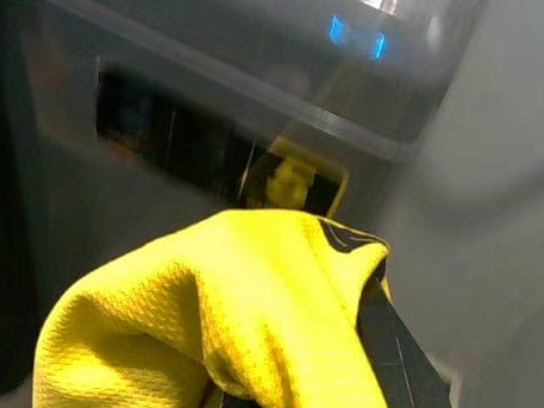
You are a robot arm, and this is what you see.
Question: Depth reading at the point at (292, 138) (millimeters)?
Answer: 218 mm

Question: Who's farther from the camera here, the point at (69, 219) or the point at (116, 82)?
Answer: the point at (69, 219)

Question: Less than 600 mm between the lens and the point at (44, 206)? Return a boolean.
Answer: true

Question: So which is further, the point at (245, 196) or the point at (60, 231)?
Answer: the point at (60, 231)

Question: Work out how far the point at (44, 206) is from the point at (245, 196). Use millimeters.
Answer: 164 mm

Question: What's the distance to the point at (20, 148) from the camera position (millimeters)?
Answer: 303 mm

